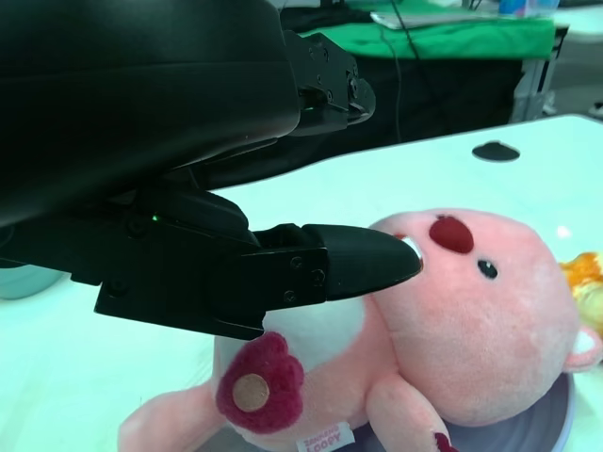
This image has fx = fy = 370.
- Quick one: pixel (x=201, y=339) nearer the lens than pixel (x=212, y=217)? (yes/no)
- No.
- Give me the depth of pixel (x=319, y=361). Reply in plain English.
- Roughly 15.5 cm from the viewpoint.
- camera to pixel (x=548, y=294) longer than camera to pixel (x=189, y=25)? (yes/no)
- Yes.
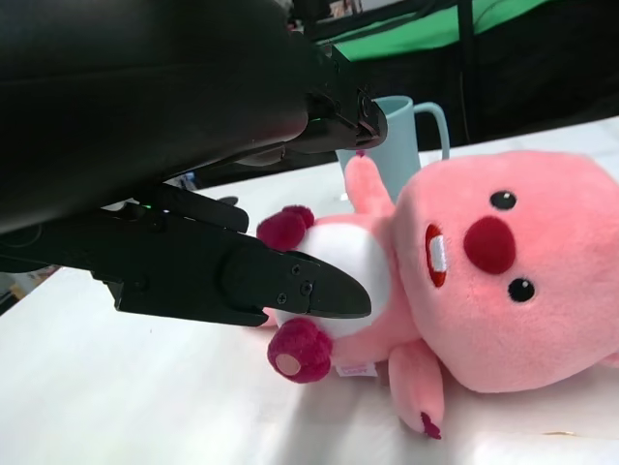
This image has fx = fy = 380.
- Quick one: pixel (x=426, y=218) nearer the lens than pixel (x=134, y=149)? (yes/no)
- No.
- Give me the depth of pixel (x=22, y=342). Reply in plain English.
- Roughly 36.2 cm from the viewpoint.
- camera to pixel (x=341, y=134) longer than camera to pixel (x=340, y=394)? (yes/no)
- No.
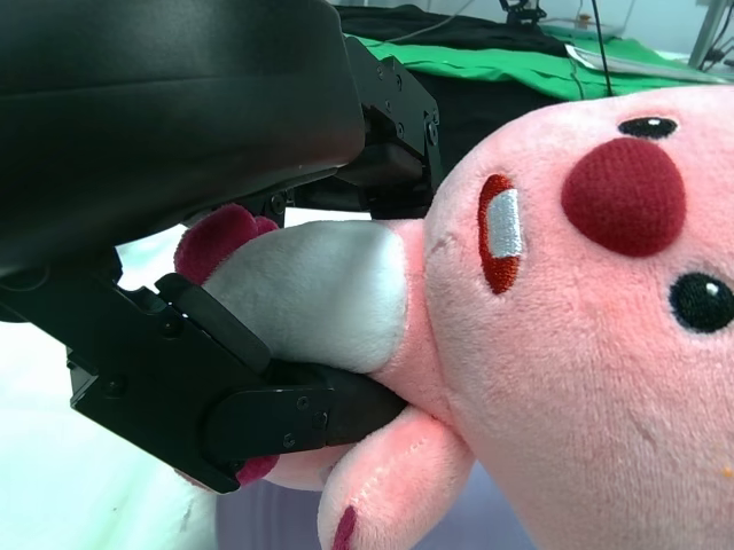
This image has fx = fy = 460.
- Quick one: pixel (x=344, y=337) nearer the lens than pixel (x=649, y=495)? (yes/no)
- No.
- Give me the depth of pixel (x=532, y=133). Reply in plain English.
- Roughly 8.4 cm from the viewpoint.
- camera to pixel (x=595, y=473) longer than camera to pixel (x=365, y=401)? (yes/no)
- No.
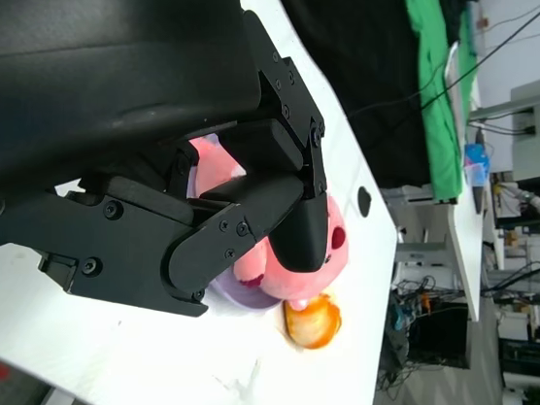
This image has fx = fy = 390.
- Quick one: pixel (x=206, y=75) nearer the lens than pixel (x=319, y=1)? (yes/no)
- Yes.
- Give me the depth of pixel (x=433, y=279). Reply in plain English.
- Roughly 255.8 cm from the viewpoint.
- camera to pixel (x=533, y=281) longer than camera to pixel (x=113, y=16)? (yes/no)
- Yes.
